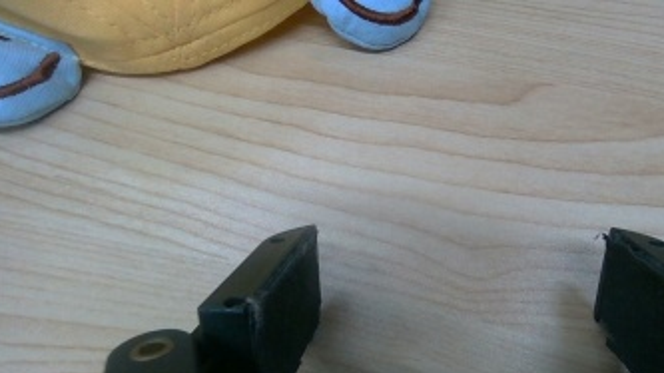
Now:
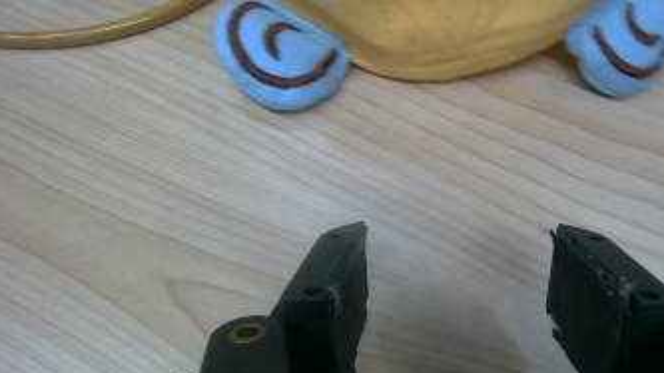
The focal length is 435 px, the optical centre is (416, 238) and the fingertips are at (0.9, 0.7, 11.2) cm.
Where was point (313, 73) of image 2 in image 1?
[24, 80]
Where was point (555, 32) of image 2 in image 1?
out of view
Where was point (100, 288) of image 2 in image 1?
out of view
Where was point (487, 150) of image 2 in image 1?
[237, 129]
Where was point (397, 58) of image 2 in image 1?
[119, 50]
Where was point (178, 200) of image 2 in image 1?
out of view
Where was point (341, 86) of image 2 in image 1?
[78, 93]
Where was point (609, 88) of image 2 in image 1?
[366, 41]
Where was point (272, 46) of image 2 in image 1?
out of view
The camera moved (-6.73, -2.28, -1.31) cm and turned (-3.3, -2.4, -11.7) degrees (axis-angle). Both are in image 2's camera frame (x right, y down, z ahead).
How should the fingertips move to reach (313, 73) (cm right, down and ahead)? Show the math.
Same point in image 1: (24, 80)
Lens distortion: small
Without the rotation = (24, 80) rotated by (3.3, 2.4, 11.7) degrees = (87, -17)
Shift in x = 87 − 313 = -226 px
Pixels from centre = 87 − 416 = -329 px
Depth = (focal length × move right − pixels from centre × move ahead) / shift = (435 × (-6.73) − (-329) × (-1.31)) / (-226) = (-2927.55 − 430.99) / (-226) = -3358.54 / (-226) = 14.9 cm
Right of the camera = (x − centre x) × depth / focal length = (313 − 416) × 14.9 / 435 = -3.5 cm
Down from the camera = (y − centre y) × depth / focal length = (73 − 238) × 14.9 / 435 = -5.7 cm
Offset = (right, down, depth) − fingertips = (-3.5, -5.7, 14.9) − (0.9, 0.7, 11.2) = (-4.4, -6.4, 3.7) cm
Between the fingers? no
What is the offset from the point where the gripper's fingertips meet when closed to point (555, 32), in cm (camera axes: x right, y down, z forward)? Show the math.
Same point in image 1: out of view, so can't triangulate
Depth ≈ 15.3 cm
Right of the camera = (x − centre x) × depth / focal length = (555 − 416) × 15.3 / 435 = 4.9 cm
Down from the camera = (y − centre y) × depth / focal length = (32 − 238) × 15.3 / 435 = -7.2 cm
Offset = (right, down, depth) − fingertips = (4.9, -7.2, 15.3) − (0.9, 0.7, 11.2) = (4.0, -7.9, 4.1) cm
Between the fingers? no
